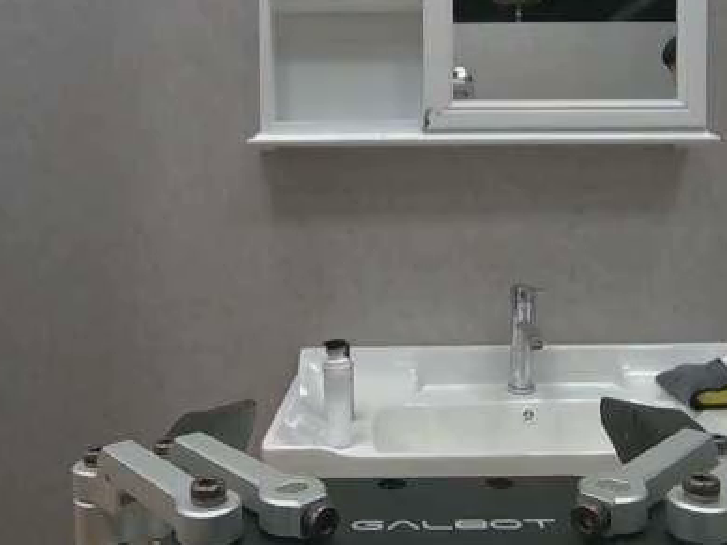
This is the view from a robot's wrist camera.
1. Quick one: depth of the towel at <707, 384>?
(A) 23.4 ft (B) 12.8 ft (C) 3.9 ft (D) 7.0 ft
C
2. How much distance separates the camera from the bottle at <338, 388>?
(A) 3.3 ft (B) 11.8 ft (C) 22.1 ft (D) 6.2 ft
A
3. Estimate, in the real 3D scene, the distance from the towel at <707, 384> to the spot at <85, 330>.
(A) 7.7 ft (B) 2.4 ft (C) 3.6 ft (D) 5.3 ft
C
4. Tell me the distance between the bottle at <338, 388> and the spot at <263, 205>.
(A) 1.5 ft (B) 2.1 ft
A
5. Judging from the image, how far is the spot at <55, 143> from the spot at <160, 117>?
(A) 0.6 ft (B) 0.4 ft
A
